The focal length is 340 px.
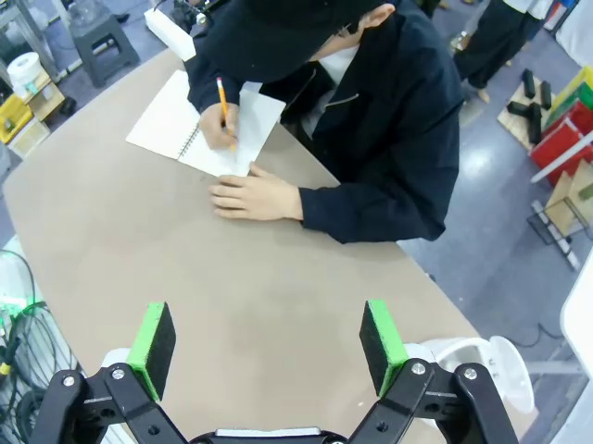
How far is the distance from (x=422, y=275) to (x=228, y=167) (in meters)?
0.406

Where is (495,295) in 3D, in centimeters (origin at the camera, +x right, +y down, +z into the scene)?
(99.0, 32.6, 146.2)

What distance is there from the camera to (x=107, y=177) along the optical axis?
0.603 m

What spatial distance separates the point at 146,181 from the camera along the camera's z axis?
0.603m

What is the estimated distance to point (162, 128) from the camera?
0.638 metres

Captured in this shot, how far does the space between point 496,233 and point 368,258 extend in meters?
1.352

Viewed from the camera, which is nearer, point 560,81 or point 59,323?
point 59,323

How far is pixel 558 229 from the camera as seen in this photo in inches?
56.43

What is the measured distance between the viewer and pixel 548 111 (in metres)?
1.820

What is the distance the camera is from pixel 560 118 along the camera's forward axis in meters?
1.531

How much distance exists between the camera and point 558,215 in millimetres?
1427

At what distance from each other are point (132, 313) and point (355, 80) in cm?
55.9

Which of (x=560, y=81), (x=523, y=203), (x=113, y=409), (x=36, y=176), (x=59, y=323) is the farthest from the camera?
(x=560, y=81)

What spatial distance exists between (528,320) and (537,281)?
0.226 meters

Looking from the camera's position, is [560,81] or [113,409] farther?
[560,81]

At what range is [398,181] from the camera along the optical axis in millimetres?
552

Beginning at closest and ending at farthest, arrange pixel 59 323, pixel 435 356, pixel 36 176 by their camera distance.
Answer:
pixel 435 356
pixel 59 323
pixel 36 176

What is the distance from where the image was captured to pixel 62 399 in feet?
0.223

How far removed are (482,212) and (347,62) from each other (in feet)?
4.495

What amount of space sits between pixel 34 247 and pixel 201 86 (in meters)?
0.484

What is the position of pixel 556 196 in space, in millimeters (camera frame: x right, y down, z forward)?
(1424, -185, 1456)

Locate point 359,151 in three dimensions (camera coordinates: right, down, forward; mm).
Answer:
(123, -156, 644)

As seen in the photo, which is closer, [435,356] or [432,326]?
[435,356]
